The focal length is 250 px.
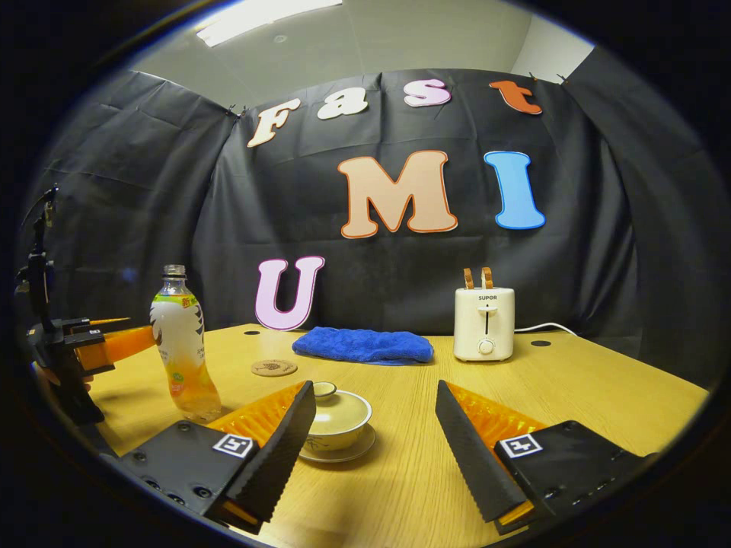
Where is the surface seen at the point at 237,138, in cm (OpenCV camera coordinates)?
(-83.1, -98.3, 115.3)

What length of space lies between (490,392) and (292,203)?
1.02 meters

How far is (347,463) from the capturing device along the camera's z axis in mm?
164

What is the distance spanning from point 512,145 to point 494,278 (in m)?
0.55

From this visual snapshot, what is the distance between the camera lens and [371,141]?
2.835 ft

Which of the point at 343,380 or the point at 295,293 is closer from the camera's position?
the point at 343,380

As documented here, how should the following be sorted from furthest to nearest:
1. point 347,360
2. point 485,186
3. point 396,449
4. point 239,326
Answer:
1. point 239,326
2. point 485,186
3. point 347,360
4. point 396,449

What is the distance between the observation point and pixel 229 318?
1.05 metres

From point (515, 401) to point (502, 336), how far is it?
193 mm

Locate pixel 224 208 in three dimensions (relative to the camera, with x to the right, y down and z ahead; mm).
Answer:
(-755, -395, 1094)

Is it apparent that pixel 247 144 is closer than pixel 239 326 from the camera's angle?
No

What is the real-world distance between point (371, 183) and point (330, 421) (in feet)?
2.79

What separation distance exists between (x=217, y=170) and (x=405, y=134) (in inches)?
42.79

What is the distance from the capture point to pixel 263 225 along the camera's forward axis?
1.02 m

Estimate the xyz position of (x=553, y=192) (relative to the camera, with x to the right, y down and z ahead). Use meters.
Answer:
(0.596, -0.307, 0.561)

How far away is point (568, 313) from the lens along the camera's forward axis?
54.8 centimetres

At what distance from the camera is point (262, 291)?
99.4 centimetres

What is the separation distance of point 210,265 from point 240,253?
0.21 metres

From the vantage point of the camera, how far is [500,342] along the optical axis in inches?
16.44

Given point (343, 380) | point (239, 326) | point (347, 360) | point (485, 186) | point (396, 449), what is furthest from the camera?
point (239, 326)

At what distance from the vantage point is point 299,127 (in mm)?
1027

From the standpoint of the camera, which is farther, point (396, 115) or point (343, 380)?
point (396, 115)

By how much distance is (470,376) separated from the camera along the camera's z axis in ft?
1.24
